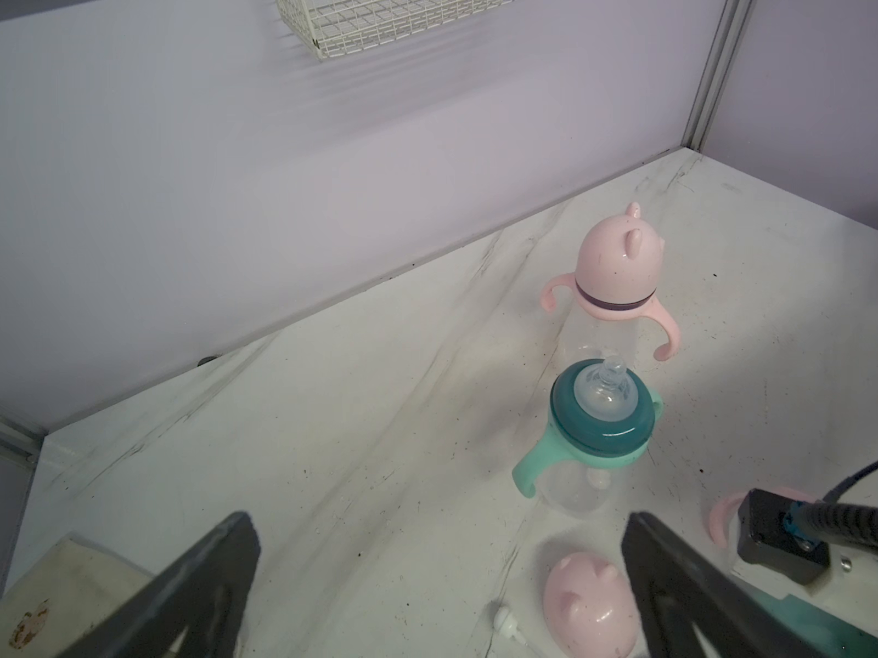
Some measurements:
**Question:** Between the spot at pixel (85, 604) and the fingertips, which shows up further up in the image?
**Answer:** the fingertips

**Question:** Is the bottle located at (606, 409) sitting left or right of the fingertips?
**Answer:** right

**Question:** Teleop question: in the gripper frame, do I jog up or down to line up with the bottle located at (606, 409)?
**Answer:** down

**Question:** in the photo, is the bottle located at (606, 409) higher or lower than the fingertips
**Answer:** higher

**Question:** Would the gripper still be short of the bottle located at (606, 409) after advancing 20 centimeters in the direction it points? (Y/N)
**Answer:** N

